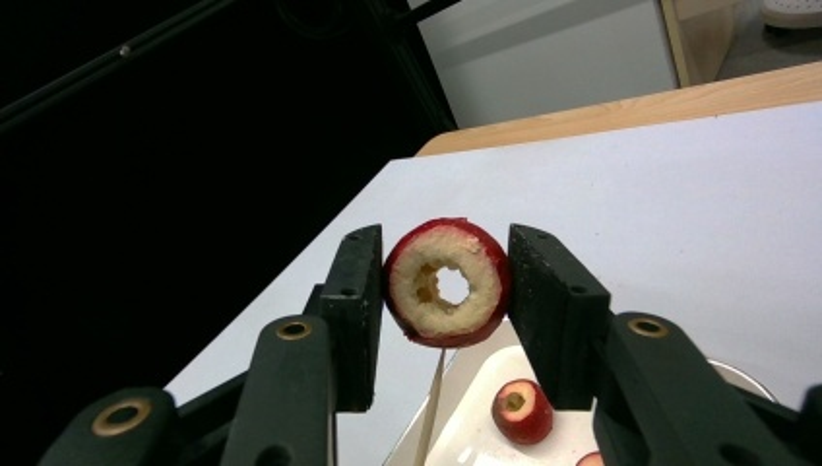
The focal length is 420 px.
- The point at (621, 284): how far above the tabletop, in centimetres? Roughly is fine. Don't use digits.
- Zero centimetres.
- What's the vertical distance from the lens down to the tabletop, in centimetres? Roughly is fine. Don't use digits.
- Twenty centimetres.
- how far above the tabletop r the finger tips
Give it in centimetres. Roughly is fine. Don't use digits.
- Fourteen centimetres.
